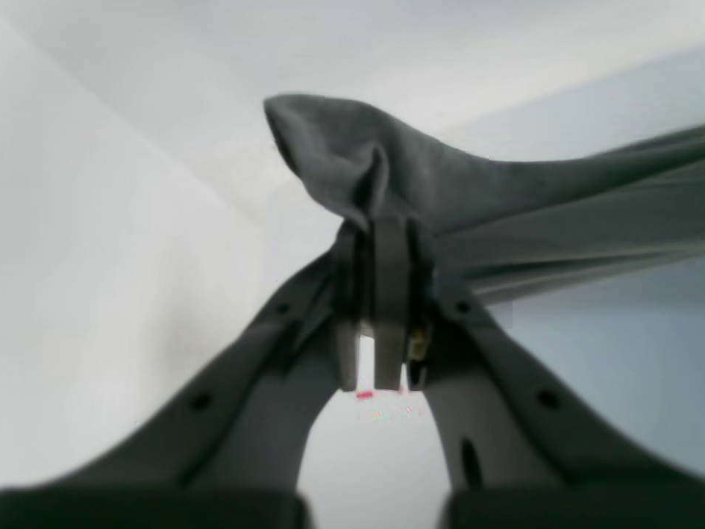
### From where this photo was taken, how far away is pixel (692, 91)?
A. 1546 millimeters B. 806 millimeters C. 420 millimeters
C.

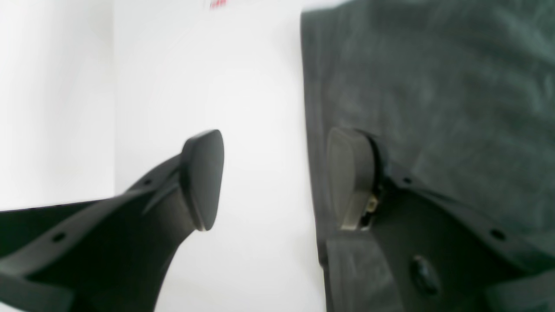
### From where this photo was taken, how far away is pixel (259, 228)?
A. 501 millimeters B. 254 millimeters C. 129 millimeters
B.

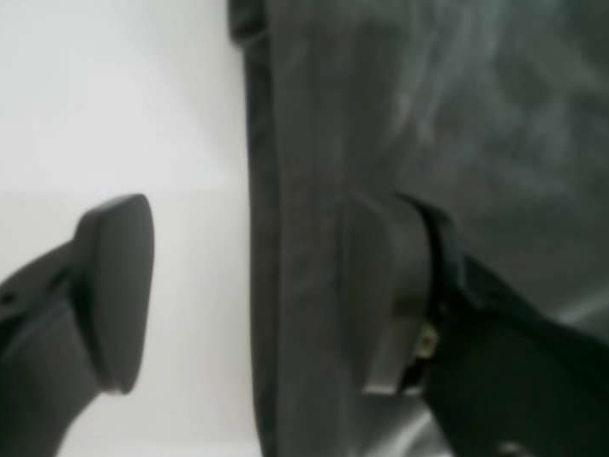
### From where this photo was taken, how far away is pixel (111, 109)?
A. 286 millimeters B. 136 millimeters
B.

